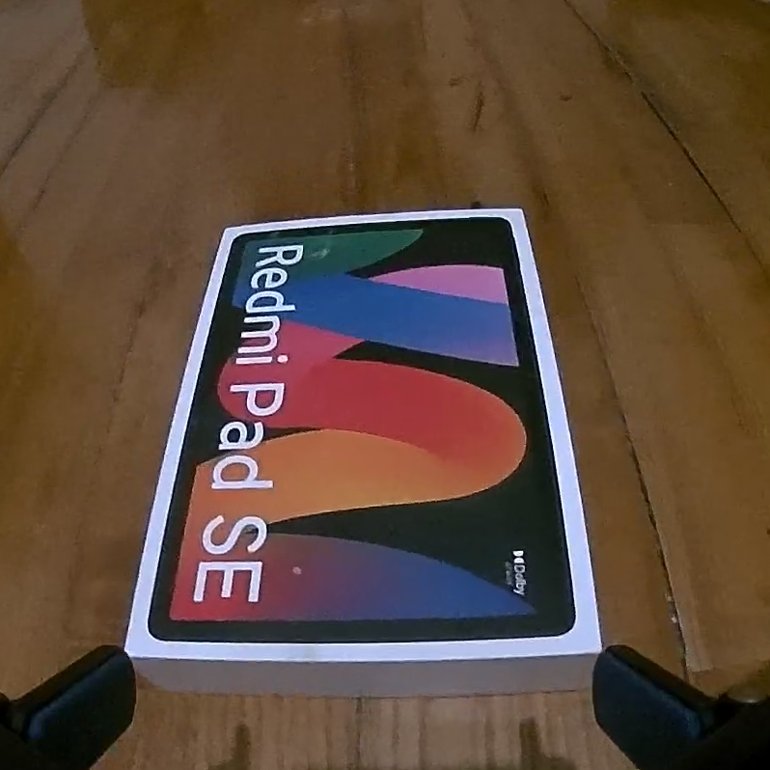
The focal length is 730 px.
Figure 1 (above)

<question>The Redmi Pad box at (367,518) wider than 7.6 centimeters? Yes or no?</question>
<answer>yes</answer>
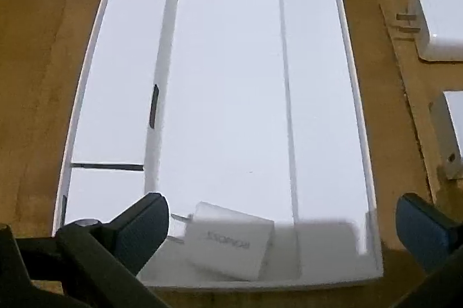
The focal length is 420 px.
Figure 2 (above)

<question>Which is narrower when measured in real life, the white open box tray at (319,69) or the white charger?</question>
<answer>white charger</answer>
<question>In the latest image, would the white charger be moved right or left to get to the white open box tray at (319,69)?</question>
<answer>right</answer>
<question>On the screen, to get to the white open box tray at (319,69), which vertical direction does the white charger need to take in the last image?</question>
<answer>up</answer>
